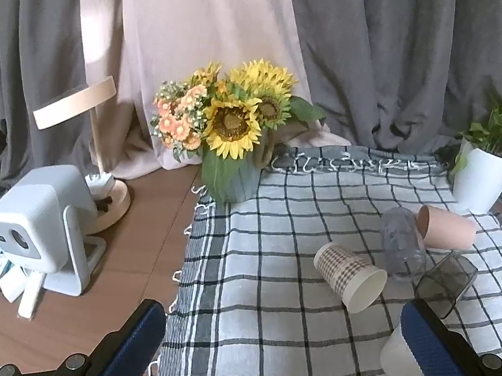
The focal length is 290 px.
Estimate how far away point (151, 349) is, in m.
0.086
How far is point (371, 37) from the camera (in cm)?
49.6
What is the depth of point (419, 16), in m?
0.454
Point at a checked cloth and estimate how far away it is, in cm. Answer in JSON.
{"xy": [269, 369], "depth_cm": 31.8}
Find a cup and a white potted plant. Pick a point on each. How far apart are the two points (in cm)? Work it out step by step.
Cup: at (350, 274), depth ≈ 36.0 cm
White potted plant: at (490, 152), depth ≈ 47.1 cm
Gap across the image ≈ 40.2 cm
Depth gap = 47.1 - 36.0 = 11.1 cm
Total distance = √(gap across the image² + depth gap²) = √(40.2² + 11.1²) = 41.7 cm
